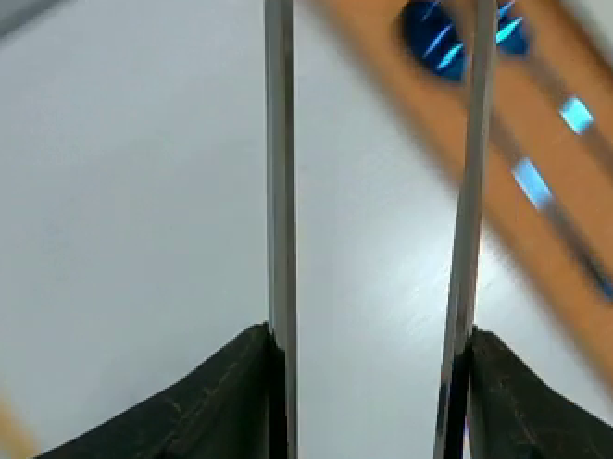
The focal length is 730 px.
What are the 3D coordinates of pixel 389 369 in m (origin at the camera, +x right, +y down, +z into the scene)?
(0.047, 0.078, 0.403)

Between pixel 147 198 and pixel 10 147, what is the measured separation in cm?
8.0

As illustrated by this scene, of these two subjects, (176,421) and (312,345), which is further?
(312,345)

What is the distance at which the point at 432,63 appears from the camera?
0.401 m

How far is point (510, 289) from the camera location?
0.404 meters

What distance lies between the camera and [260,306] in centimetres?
41.0

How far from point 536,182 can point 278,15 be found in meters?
0.177

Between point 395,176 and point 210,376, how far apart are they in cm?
31.3

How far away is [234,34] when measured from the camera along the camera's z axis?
43.1 cm

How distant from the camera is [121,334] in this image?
0.410 m

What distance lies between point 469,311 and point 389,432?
0.080 meters

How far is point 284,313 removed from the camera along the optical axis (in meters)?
0.409

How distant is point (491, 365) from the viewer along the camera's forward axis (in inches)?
4.59

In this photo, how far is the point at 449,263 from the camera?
1.345 feet

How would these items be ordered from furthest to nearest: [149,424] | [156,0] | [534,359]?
[156,0] → [534,359] → [149,424]

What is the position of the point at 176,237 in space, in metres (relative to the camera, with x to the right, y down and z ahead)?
(-0.071, 0.005, 0.416)

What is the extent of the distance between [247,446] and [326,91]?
32.6 cm

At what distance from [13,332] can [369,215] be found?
203 millimetres

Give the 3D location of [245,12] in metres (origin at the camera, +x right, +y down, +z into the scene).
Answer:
(-0.034, -0.126, 0.432)

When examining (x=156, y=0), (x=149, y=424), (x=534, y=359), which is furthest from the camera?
(x=156, y=0)

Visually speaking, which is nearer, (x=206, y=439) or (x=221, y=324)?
(x=206, y=439)

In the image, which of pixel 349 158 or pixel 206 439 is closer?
pixel 206 439

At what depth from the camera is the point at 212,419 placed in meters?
0.100
